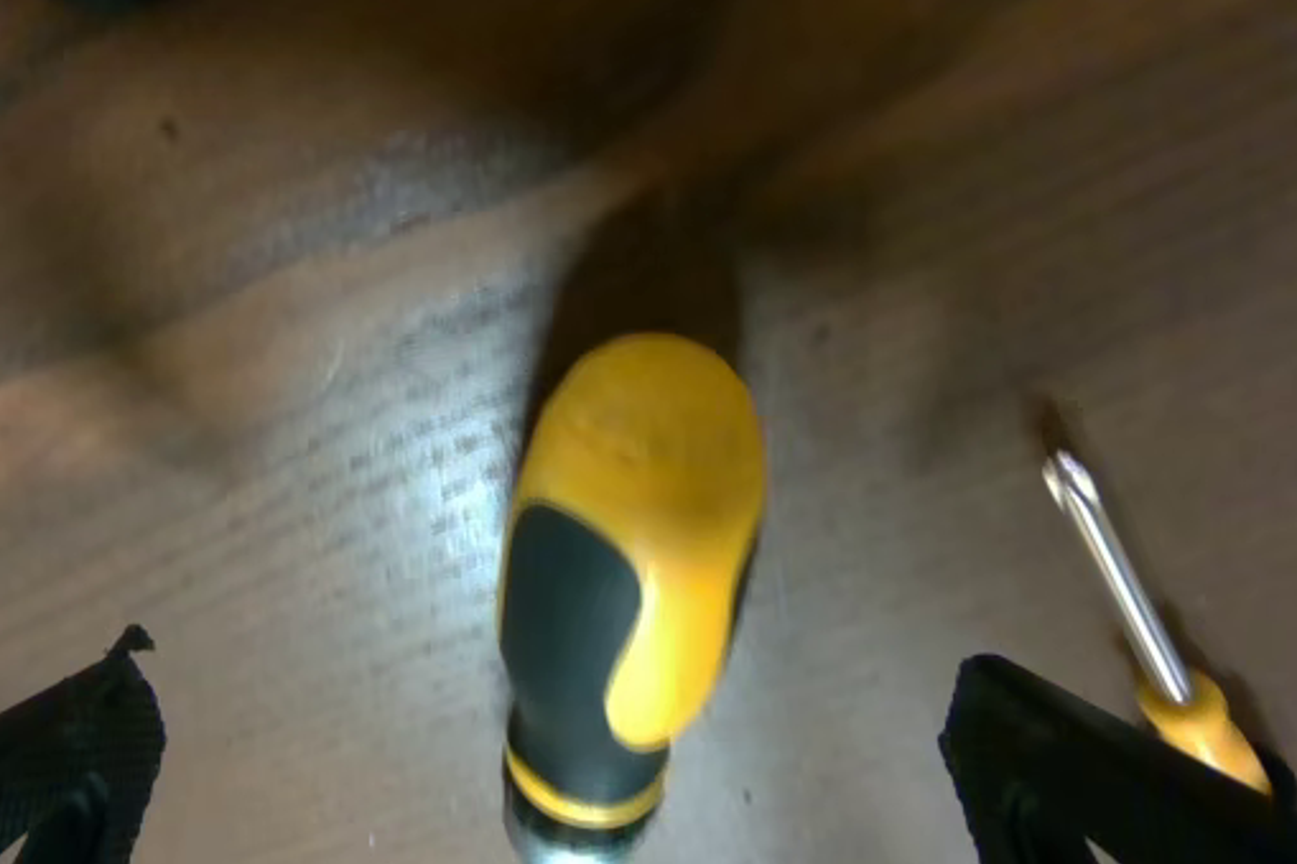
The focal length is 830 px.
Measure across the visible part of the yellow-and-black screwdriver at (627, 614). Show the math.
Real size ≈ 2.7 cm
Edges: (500, 583), (730, 640)
Size in the image = √((730 − 500)² + (640 − 583)²) = 237 px
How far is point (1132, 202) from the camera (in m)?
0.097
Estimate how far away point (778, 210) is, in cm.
9.8
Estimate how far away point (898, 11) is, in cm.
8.8
